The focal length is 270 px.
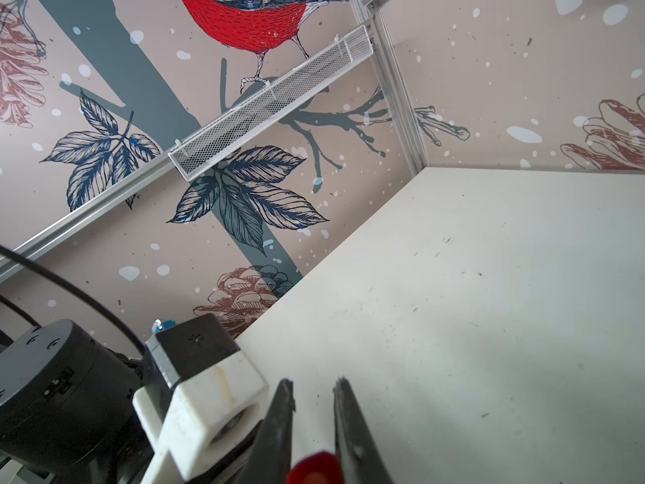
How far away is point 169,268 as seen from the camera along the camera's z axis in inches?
22.75

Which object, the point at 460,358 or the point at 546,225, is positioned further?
the point at 546,225

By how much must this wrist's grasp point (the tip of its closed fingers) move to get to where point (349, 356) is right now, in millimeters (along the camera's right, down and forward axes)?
(46, 119, 335)

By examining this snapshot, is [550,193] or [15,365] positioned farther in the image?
[550,193]

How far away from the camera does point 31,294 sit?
0.480 m

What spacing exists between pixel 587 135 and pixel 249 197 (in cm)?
64.4

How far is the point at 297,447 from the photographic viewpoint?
66 millimetres

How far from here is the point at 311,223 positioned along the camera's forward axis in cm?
71.2

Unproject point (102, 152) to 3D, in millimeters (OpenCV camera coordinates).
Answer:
(-404, -153, 482)

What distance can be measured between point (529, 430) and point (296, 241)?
1.758 ft

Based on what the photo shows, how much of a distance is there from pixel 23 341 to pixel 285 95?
1.723 feet

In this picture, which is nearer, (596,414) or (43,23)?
(596,414)

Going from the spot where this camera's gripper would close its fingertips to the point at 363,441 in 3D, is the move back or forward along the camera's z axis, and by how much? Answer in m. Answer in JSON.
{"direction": "back", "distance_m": 0.032}

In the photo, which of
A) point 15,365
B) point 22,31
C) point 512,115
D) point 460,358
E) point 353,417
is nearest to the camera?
point 353,417

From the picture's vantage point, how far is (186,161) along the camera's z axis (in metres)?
0.486

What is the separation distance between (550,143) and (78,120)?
86.0 centimetres

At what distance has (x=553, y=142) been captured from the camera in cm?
52.0

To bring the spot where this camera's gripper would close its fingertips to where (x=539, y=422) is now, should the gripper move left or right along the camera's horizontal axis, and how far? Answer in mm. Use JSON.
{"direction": "right", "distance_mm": 213}

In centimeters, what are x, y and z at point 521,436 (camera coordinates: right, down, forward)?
(19.1, 17.5, 27.1)

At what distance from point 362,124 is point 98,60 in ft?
1.818

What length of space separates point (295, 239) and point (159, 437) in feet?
1.969

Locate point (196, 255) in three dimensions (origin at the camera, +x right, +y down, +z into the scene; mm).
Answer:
(-282, 28, 597)

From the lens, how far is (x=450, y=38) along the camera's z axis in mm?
552

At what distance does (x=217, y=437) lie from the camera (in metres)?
0.106

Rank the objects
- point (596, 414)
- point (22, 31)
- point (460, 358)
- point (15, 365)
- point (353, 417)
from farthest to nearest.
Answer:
point (22, 31) → point (460, 358) → point (596, 414) → point (15, 365) → point (353, 417)

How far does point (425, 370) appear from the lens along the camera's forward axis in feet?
1.182

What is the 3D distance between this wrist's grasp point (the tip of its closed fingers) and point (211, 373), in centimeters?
4.0
